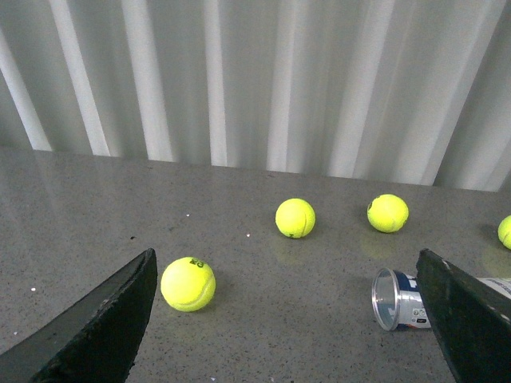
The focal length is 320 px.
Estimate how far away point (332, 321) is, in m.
0.408
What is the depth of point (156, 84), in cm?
67.2
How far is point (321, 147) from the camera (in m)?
0.740
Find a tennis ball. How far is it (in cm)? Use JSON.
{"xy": [188, 283], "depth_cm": 38.4}
